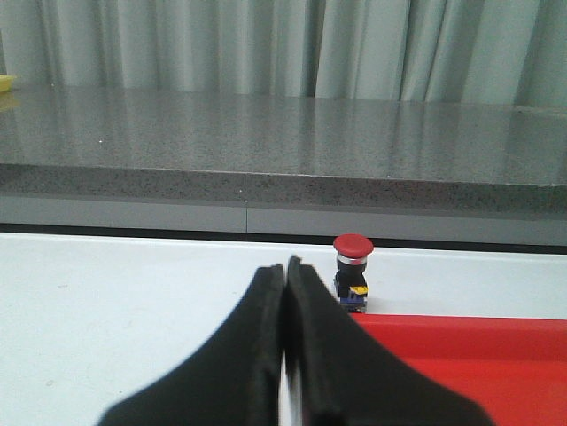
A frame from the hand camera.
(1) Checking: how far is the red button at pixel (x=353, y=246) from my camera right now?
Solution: That's 421 mm.
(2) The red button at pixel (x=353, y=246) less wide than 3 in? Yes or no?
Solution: yes
